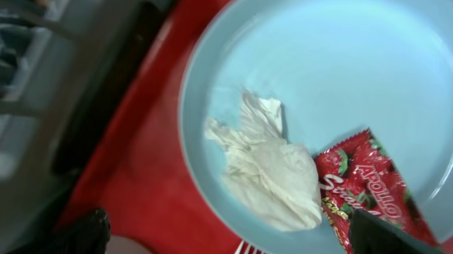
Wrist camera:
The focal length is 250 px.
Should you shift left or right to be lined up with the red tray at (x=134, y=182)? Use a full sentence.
Measured against the claw, the red tray lies left.
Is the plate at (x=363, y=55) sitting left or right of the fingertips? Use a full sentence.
To line up with the plate, the gripper must shift right.
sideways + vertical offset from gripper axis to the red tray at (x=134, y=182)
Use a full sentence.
The in-plane displacement from the gripper axis to the red tray at (x=134, y=182) amounts to 7.4 centimetres left and 4.8 centimetres down.
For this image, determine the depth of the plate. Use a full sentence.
In camera coordinates, the plate has a depth of 16.1 centimetres.
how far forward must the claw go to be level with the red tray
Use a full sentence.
Counting only the direction the gripper points, the red tray is ahead of the jaw tips by 8.8 centimetres.
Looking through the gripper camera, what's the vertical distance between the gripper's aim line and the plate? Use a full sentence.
The vertical component of the plate's offset from the gripper axis, in the wrist image, is 4.7 centimetres up.
